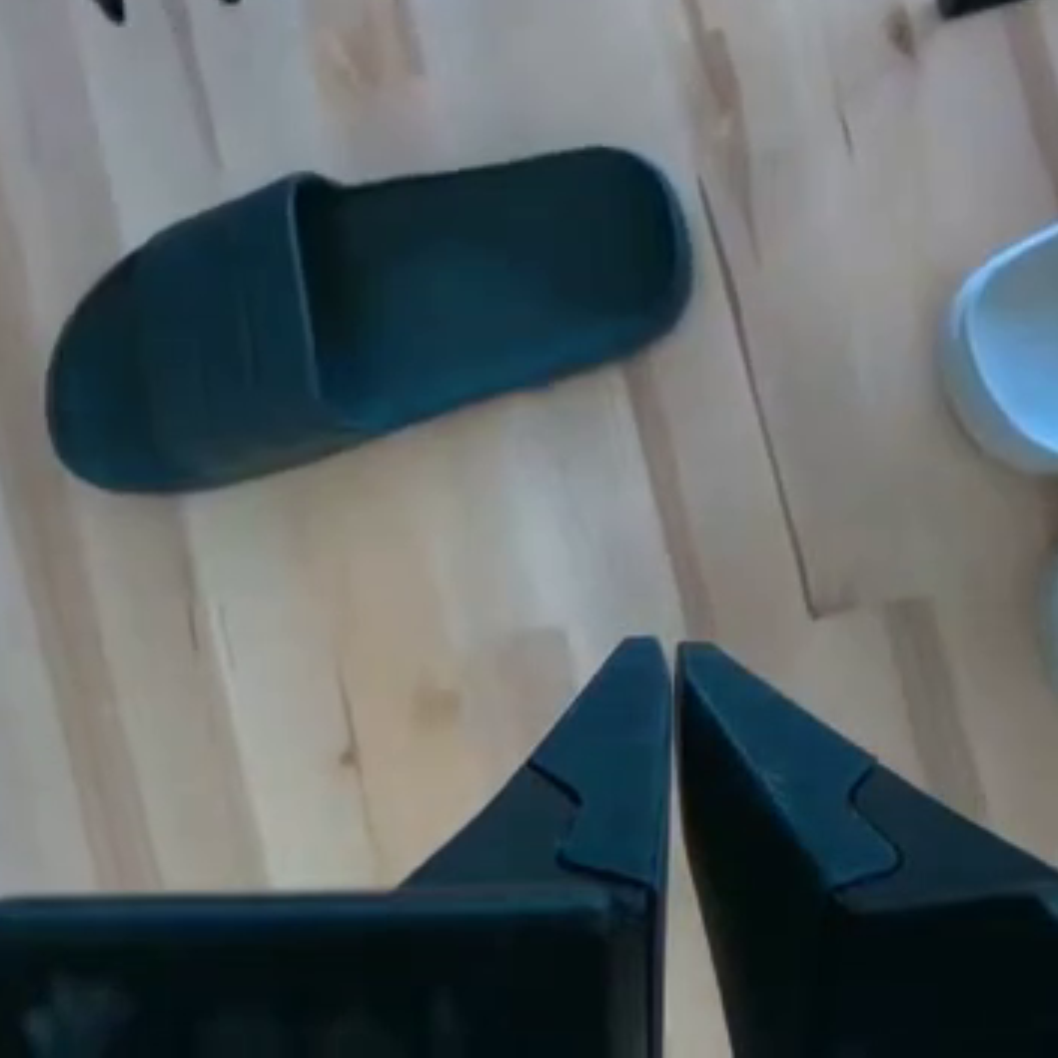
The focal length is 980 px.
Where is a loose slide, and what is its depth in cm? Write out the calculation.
Pixel: (364, 304)
Opposite edges: (45, 404), (677, 195)
Span in pixels = sqrt((677 - 45)**2 + (404 - 195)**2) = 666 px
Real span ~ 23.9 cm
Depth = focal length * real span / span in pixels = 980 * 23.9 / 666 = 35.2 cm
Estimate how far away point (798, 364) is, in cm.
35.4
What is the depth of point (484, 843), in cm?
6.3
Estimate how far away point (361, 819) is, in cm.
36.9
